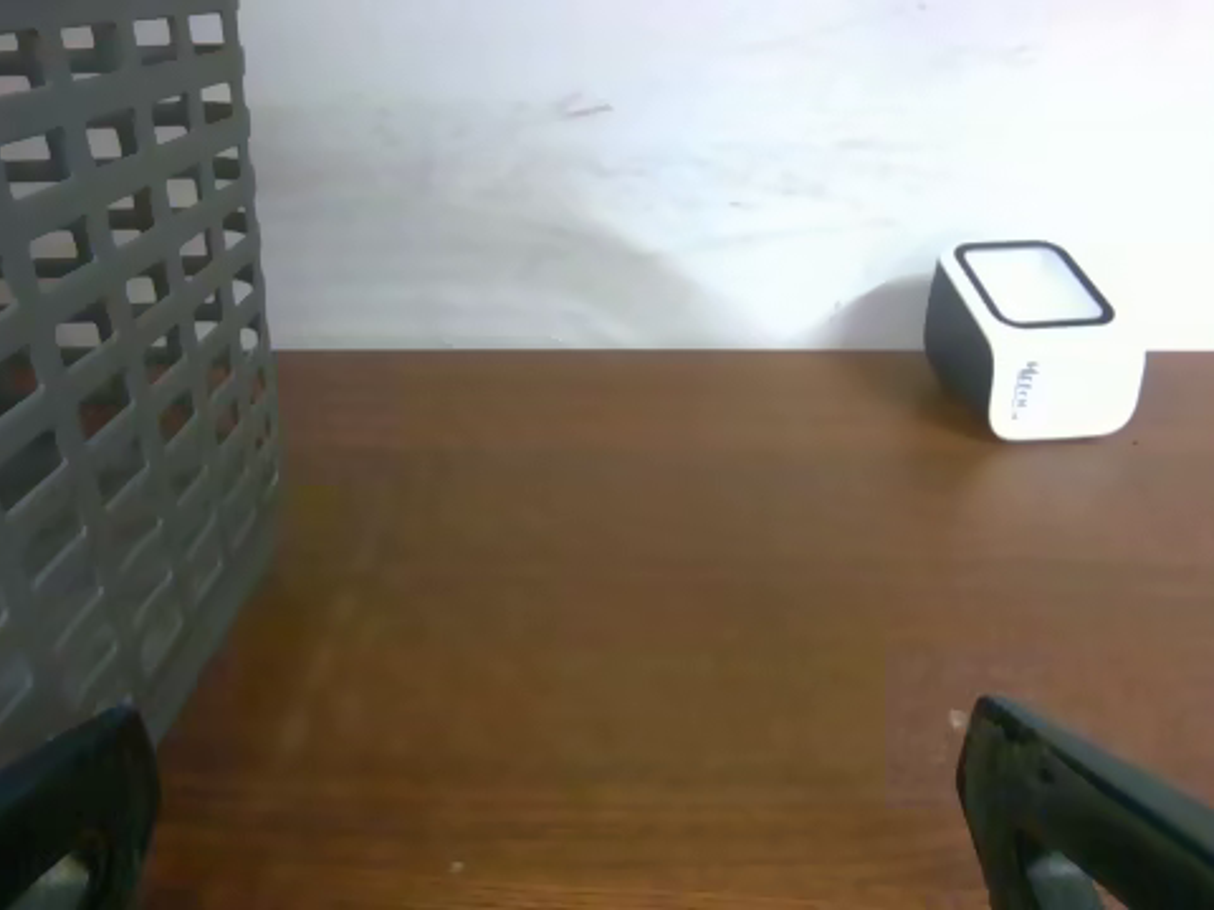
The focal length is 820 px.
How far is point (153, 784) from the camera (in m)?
0.096
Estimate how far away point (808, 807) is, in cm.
27.9
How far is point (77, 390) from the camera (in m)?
0.219
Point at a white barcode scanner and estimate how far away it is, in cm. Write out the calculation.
Pixel: (1035, 352)
Edge pixels: (924, 345), (1131, 335)
Size in the image = √((1131 − 924)² + (345 − 335)²) = 207 px
Physical size ≈ 12.1 cm
Depth = focal length × physical size / size in the image = 820 × 12.1 / 207 = 47.9 cm
